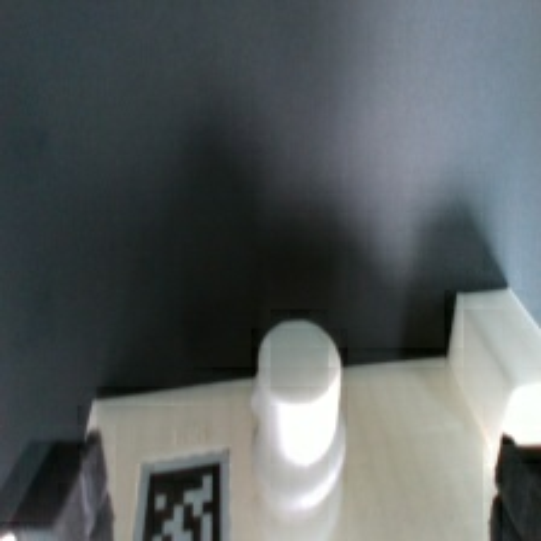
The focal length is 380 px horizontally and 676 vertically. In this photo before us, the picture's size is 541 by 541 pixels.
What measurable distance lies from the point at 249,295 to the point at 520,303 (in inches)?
3.57

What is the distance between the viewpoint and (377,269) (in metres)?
0.124

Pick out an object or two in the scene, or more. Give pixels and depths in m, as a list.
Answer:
- white round peg (300, 406): 0.084 m
- tag (182, 503): 0.102 m

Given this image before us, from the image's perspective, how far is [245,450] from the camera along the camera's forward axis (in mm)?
112

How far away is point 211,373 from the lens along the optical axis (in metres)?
0.126

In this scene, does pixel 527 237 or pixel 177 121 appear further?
pixel 527 237

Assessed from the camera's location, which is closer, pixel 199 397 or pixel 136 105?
pixel 136 105

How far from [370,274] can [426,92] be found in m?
0.035

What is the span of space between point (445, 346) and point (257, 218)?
7.4cm

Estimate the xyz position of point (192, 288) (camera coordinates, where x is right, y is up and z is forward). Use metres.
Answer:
(-0.025, -0.004, 0.117)

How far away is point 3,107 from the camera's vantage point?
0.096 meters

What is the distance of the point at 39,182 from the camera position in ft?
0.335

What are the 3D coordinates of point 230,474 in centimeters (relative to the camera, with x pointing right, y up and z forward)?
(-1.2, -3.3, 10.7)

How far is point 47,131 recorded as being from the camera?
0.324 feet

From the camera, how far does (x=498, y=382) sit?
0.111 m

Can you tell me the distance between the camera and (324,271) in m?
0.121

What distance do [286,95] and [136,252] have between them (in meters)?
0.050
